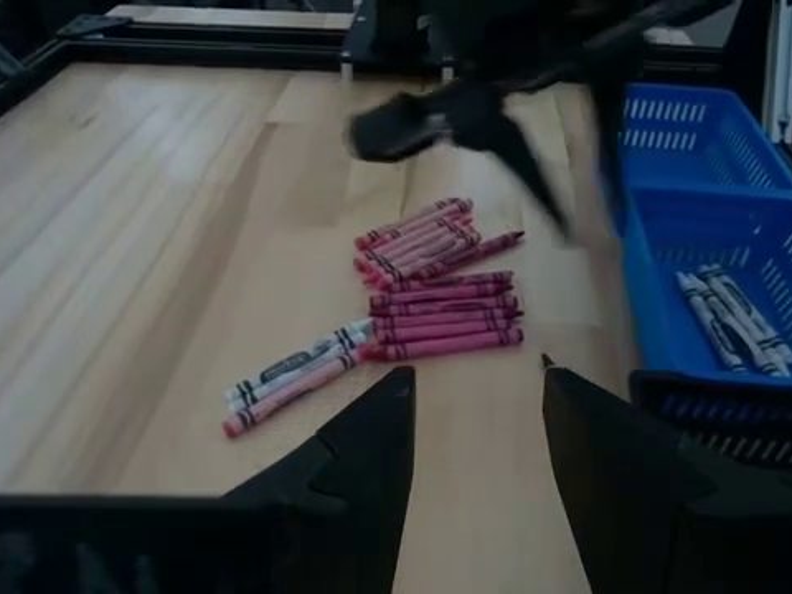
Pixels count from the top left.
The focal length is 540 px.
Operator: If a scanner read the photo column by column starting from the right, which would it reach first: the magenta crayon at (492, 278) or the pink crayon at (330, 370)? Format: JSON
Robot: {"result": "the magenta crayon"}
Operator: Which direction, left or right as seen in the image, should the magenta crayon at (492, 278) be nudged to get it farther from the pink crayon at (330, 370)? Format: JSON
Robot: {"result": "right"}
